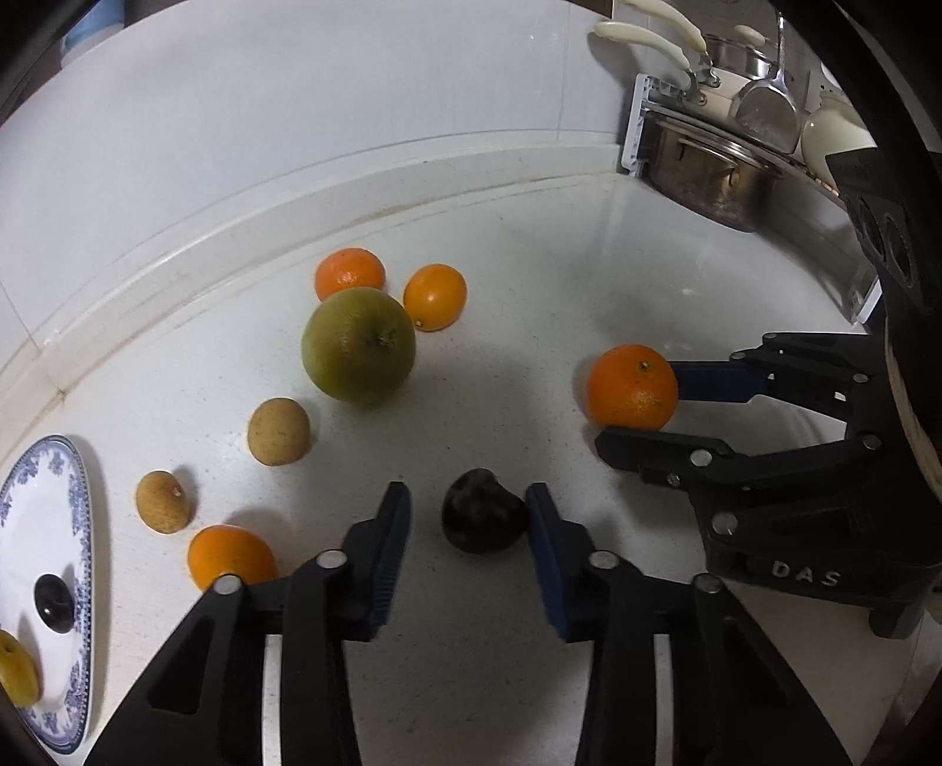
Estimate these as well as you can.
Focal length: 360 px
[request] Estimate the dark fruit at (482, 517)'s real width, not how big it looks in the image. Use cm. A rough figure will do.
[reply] 3 cm
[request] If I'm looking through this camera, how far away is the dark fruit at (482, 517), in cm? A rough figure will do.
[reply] 11 cm
